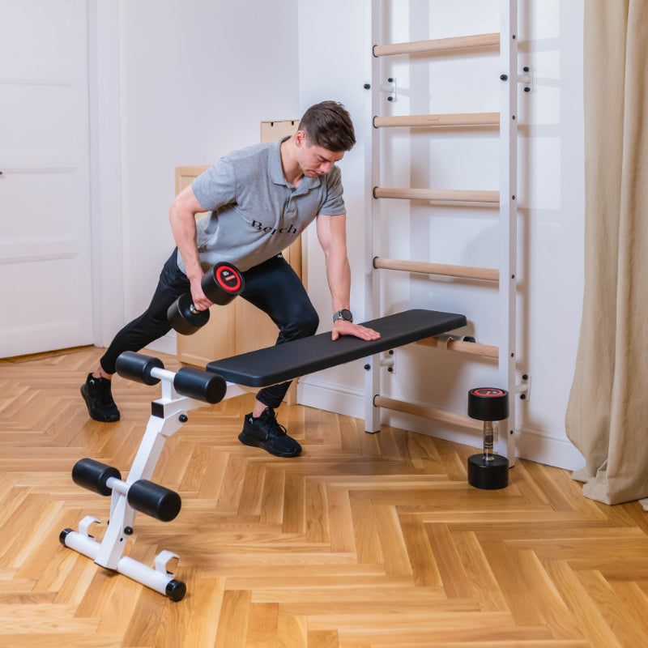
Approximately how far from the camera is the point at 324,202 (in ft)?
8.95

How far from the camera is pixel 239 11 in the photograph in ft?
12.8

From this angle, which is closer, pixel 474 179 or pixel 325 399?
pixel 474 179

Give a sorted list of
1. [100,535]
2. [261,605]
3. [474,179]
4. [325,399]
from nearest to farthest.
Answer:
[261,605], [100,535], [474,179], [325,399]

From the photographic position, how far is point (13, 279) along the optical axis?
13.7ft

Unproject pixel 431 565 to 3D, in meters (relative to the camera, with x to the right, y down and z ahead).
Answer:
(0.27, 0.60, 2.10)

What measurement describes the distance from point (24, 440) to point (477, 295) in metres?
1.69

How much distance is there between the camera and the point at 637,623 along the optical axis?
1.82 metres

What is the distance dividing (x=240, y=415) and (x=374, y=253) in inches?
33.8

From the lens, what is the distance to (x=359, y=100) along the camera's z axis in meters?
3.09

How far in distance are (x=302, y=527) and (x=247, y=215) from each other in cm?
97

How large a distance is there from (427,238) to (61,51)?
229cm

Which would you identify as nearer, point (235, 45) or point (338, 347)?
point (338, 347)

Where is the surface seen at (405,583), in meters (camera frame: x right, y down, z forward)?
(0.19, 0.62, 2.01)

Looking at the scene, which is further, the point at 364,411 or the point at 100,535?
the point at 364,411

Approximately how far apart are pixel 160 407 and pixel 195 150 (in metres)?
2.34

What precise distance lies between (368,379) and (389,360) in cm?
11

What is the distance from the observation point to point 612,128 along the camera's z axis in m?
2.38

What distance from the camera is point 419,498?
253 cm

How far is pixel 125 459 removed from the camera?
2875mm

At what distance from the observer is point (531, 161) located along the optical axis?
8.82ft

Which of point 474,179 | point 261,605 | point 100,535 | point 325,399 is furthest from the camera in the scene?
point 325,399

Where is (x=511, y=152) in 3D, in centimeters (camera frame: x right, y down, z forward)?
(57, -52, 257)
